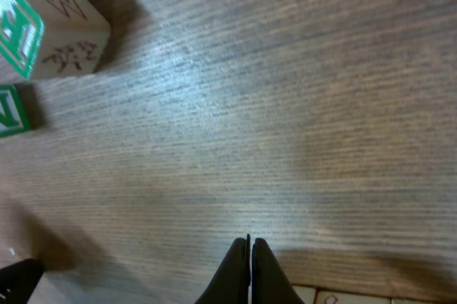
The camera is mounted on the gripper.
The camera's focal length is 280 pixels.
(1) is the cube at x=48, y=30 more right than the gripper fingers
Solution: No
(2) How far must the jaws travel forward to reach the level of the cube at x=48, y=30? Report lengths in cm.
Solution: Around 3.7 centimetres
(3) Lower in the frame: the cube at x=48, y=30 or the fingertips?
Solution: The fingertips
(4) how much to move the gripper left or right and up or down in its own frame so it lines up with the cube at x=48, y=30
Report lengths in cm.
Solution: 7.4 centimetres to the left and 6.9 centimetres up
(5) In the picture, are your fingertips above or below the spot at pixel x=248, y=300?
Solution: Above
